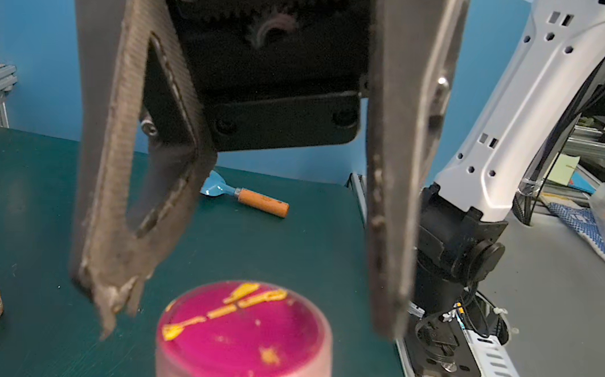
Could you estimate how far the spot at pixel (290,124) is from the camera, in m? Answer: Around 0.129 meters.
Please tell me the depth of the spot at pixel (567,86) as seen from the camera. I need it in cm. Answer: Around 36.7 centimeters.
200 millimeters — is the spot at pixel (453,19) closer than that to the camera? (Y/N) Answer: Y.
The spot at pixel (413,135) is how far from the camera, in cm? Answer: Around 8.0 centimeters.
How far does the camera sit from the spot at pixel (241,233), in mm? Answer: Around 537 millimeters.
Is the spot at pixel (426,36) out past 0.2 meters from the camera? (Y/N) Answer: N.
